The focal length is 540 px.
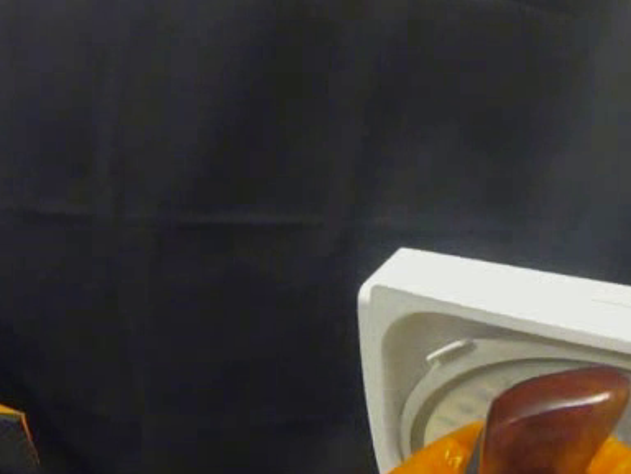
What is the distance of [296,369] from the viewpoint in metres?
0.891

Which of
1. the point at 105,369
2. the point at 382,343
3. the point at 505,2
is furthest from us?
the point at 105,369

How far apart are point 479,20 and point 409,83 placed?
0.158 metres

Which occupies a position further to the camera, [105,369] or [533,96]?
[105,369]

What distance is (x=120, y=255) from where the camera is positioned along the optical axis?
2.619ft

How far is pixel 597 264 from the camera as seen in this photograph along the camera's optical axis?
0.662 m

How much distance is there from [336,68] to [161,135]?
0.281m

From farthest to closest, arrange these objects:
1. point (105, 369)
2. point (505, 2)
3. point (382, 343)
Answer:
point (105, 369) → point (505, 2) → point (382, 343)

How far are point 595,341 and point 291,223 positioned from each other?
67.1cm

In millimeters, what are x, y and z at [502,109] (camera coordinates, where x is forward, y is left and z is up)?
(769, -287, 230)

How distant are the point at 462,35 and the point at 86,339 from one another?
835 millimetres

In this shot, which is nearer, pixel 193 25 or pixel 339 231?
pixel 193 25

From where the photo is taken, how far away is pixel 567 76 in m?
0.718

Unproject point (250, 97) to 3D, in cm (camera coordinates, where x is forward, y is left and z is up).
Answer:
(74.4, 10.4, 22.1)

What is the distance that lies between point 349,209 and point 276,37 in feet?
1.022

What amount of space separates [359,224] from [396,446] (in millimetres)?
589

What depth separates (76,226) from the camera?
77.8 cm

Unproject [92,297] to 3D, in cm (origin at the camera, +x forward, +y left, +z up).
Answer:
(81.5, 37.9, -11.2)

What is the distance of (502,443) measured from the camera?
85 mm

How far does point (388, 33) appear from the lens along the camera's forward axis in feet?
2.378

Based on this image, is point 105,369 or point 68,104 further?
point 105,369

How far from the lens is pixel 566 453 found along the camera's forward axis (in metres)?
0.082

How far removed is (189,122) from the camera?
2.449 feet
